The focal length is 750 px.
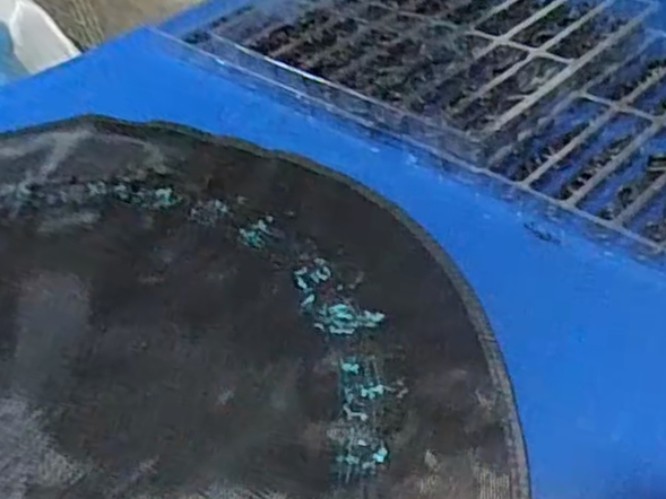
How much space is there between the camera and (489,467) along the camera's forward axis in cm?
50.5

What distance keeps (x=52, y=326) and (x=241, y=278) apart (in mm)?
164

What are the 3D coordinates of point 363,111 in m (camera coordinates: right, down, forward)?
(0.038, -0.147, 0.829)

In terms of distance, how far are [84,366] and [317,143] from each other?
0.344 metres

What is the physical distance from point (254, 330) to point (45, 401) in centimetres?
16.7

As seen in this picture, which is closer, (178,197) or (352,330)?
(352,330)

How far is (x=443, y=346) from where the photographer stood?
60.0 centimetres

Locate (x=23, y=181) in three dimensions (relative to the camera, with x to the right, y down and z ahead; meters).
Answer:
(-0.331, -0.071, 0.933)

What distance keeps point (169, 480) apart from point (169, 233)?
0.988 feet

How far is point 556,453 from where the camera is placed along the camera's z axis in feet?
1.649

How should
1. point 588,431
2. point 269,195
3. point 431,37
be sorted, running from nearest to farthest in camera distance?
point 588,431
point 269,195
point 431,37

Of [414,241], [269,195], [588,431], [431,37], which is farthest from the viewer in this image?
[431,37]

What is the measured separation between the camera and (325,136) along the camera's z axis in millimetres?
859

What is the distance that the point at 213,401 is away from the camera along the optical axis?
61.1 cm

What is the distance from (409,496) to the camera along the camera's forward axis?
0.504 metres

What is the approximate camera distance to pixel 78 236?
32.64 inches

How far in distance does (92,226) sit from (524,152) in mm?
448

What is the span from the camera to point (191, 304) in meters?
0.706

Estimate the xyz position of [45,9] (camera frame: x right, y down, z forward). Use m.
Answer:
(-0.624, -0.535, 1.932)

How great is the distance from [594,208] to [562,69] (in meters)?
0.196

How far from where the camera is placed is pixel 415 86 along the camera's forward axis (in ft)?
2.708

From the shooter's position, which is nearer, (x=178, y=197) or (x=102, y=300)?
(x=102, y=300)

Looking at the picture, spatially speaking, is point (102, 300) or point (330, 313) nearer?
point (330, 313)
